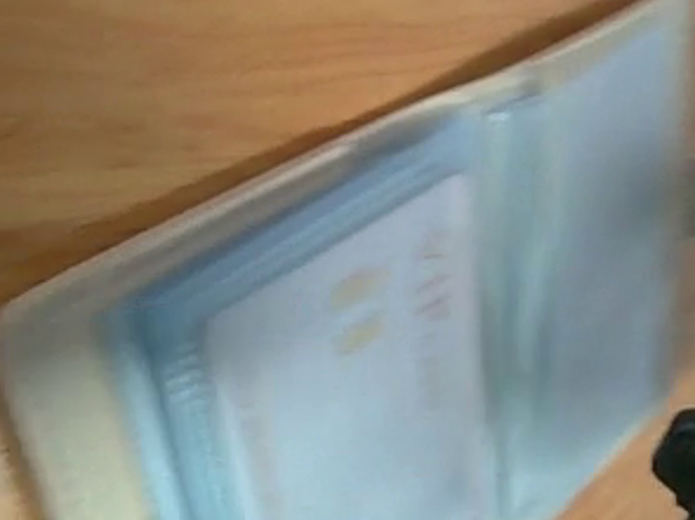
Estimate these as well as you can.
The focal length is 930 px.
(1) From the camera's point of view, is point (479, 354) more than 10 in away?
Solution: No.
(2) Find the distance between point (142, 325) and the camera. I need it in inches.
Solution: The depth is 4.2 in.
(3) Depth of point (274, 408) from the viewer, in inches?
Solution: Close to 4.9 in.
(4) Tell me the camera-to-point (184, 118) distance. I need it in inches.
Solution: Roughly 4.5 in.
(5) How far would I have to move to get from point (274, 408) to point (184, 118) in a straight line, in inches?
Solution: About 1.6 in, straight-line.
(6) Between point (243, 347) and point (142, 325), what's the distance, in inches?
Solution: Close to 0.6 in.
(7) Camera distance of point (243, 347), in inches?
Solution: Approximately 4.7 in.
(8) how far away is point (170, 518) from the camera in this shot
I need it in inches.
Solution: Point (170, 518) sits about 4.8 in away.
